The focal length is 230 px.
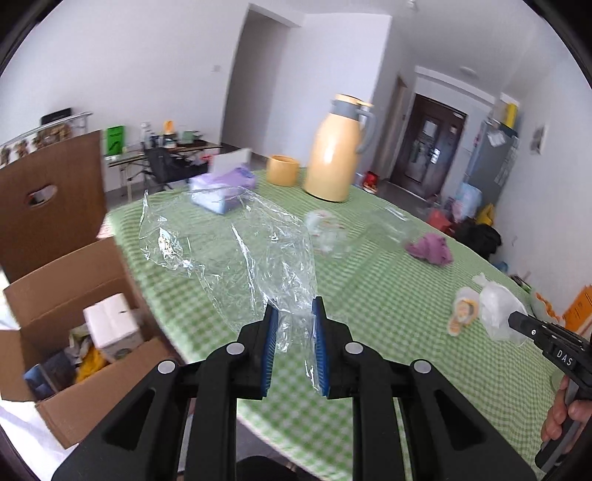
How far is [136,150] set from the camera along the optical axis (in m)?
1.601

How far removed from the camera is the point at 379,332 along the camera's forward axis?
0.285 m

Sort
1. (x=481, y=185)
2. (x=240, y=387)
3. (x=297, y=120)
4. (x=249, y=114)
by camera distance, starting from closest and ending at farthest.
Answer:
(x=240, y=387) < (x=481, y=185) < (x=297, y=120) < (x=249, y=114)

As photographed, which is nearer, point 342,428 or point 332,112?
point 342,428

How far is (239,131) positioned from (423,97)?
12.429 ft

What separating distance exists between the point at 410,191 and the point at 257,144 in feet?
10.721

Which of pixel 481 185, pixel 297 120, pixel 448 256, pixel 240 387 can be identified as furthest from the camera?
pixel 297 120

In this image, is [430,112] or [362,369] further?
[430,112]

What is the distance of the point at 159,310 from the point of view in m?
0.239

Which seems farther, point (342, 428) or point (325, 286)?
point (325, 286)

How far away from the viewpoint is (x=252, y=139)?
3556mm

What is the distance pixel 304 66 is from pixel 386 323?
3.496 m

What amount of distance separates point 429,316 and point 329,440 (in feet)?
0.874

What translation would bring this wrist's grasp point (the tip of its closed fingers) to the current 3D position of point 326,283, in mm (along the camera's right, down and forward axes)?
(52, 20, 218)

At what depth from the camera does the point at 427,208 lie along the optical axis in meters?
3.656

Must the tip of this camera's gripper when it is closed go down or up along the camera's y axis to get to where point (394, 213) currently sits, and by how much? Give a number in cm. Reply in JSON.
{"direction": "up", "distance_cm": 11.9}

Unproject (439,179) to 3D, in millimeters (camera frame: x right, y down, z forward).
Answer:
(3011, -1409, 3839)

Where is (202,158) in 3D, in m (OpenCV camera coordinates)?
(-0.975, -0.968, 2.185)

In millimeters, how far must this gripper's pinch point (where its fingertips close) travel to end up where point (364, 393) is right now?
79

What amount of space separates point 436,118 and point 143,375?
5241 millimetres

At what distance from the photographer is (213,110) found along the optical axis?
7.362ft

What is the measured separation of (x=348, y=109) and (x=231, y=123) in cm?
390.9

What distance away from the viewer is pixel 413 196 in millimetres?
4159

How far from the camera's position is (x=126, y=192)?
1804mm

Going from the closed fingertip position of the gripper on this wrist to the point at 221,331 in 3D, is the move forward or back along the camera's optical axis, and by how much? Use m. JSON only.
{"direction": "forward", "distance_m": 0.111}

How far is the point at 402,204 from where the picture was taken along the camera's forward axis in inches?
134.26

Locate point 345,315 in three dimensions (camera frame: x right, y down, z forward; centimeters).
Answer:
(7.2, 9.3, 30.2)
